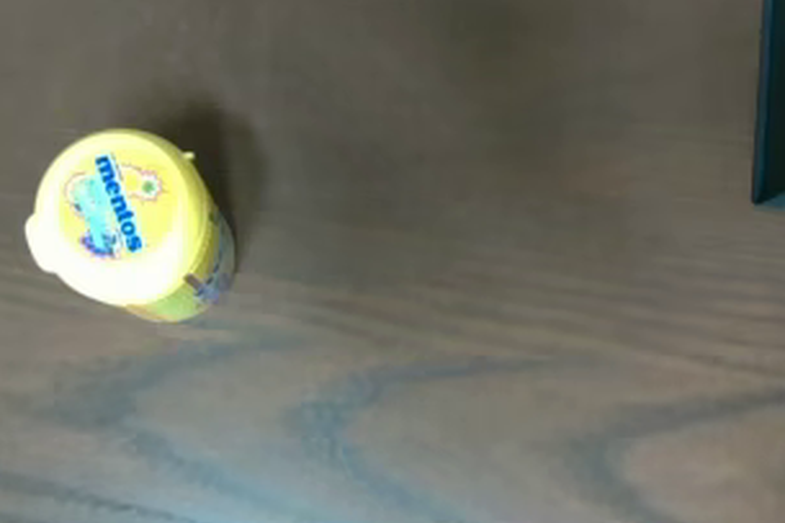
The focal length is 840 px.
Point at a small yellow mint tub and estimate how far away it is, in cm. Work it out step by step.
Pixel: (127, 225)
Edges: (101, 300), (177, 148)
Span in pixels = √((177 − 101)² + (300 − 148)²) = 170 px
Actual span ≈ 5.4 cm
Distance from the camera = focal length × actual span ÷ span in pixels = 840 × 5.4 ÷ 170 = 26.7 cm
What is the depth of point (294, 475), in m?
0.34
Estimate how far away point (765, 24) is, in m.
0.35
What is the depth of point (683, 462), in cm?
33.8
